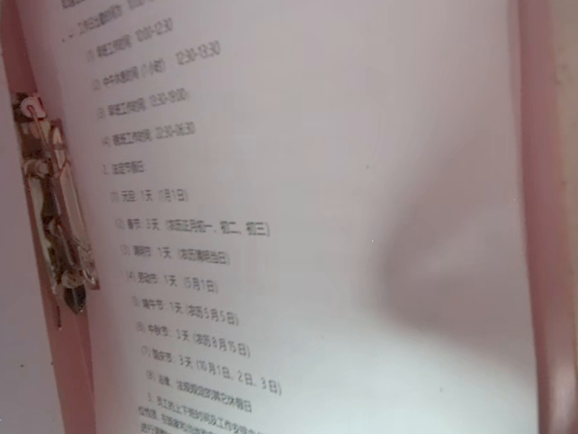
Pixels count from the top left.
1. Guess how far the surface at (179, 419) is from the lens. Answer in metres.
Close to 0.195 metres.
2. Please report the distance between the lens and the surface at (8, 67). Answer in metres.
Approximately 0.207 metres.
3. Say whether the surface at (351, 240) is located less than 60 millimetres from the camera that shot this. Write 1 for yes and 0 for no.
0
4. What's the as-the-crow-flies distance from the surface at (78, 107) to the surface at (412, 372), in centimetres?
About 15.0 centimetres, straight-line.
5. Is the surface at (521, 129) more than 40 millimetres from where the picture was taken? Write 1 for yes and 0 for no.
1
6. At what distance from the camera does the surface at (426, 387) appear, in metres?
Looks like 0.111 metres.
